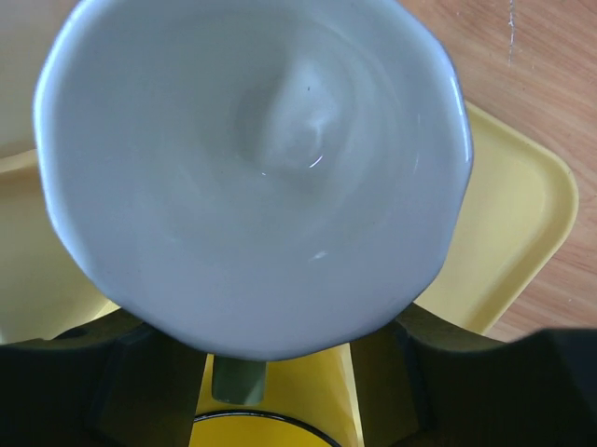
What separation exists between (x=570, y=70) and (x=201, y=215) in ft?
0.59

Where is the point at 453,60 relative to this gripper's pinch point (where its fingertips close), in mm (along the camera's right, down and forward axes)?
(79, -93, 16)

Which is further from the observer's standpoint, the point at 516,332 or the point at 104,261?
the point at 516,332

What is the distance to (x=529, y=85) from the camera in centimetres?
16.7

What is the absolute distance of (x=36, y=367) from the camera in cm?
4.6

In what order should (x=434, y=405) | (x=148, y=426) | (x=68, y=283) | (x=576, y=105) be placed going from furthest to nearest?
(x=68, y=283) > (x=576, y=105) > (x=148, y=426) > (x=434, y=405)

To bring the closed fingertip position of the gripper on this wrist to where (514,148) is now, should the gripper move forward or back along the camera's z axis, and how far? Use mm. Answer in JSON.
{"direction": "forward", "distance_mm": 23}

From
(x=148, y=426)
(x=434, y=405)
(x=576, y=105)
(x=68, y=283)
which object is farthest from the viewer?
(x=68, y=283)

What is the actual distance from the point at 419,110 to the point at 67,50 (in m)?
0.07

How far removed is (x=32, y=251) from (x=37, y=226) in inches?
0.65

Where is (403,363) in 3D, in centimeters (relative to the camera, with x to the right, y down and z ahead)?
(2.1, 2.7, 6.9)

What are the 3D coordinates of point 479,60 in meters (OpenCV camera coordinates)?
(0.084, -0.074, 0.164)

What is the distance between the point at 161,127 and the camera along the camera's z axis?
0.09 metres

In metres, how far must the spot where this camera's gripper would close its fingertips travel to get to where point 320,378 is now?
0.05

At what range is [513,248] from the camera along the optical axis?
19.1 centimetres

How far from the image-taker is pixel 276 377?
13.9cm

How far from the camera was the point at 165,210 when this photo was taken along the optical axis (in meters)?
0.09

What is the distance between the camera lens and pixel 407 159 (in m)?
0.08

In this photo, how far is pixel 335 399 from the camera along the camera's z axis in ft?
0.48

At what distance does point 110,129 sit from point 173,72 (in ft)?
0.06

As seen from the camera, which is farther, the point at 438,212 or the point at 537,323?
the point at 537,323

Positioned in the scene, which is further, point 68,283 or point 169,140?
point 68,283

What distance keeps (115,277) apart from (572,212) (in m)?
0.20

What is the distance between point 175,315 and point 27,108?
0.15 metres

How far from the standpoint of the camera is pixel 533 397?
3.8 centimetres

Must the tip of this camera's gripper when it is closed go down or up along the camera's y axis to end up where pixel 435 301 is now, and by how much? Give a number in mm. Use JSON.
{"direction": "down", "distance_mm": 26}

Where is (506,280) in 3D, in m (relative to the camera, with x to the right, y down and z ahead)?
(0.115, 0.032, 0.196)
